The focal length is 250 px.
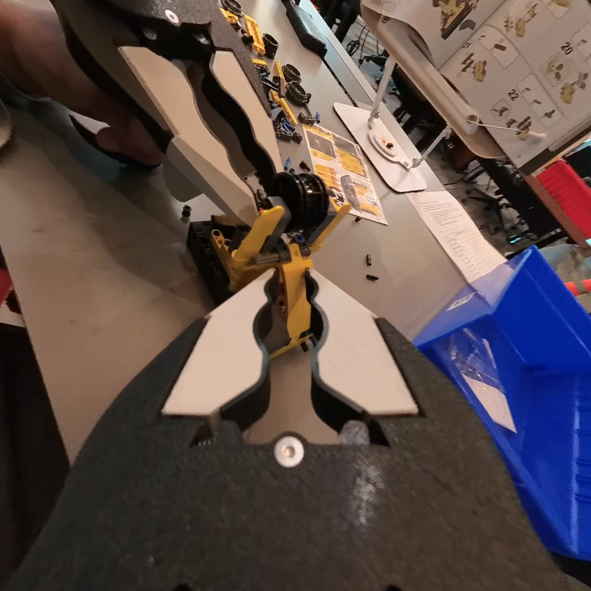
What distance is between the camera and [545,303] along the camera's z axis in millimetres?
379

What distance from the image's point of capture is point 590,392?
1.093ft

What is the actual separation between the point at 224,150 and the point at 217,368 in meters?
0.118

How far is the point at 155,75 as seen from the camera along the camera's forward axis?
0.118 m

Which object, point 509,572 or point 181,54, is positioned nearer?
point 509,572

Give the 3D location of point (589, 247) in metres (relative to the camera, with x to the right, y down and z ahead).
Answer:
(1.406, -0.228, 1.187)

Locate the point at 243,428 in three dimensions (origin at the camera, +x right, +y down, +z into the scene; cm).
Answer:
(-1.6, 4.0, 7.5)

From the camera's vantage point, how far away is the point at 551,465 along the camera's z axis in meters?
0.272

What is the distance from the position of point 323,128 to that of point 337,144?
0.120 feet

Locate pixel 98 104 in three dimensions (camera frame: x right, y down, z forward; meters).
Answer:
(-0.116, -0.112, 0.145)

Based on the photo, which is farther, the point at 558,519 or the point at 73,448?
the point at 558,519

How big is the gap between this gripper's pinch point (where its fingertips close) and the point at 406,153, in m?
0.582

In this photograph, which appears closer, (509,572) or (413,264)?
(509,572)

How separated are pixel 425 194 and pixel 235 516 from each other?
0.613 meters

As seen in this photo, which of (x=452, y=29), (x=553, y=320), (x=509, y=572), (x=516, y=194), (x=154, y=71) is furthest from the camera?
(x=516, y=194)

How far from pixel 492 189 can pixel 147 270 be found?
5.065m

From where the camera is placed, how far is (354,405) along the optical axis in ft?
0.215

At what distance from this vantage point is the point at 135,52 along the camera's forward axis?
0.114m

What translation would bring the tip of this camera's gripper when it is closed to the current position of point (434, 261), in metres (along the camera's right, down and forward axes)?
(0.234, -0.043, 0.263)

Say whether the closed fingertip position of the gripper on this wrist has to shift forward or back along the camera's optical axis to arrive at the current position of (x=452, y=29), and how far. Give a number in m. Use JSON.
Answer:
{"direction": "forward", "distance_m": 0.169}

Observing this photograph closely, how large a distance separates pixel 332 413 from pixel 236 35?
21.7 cm

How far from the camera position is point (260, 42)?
16.30 inches

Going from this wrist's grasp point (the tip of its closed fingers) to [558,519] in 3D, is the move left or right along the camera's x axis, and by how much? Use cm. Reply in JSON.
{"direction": "right", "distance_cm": 22.2}

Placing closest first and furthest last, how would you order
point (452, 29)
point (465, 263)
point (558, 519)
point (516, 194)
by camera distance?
point (558, 519), point (452, 29), point (465, 263), point (516, 194)

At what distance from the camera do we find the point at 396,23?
351 mm

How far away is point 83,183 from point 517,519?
11.07 inches

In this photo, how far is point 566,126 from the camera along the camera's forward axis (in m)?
0.321
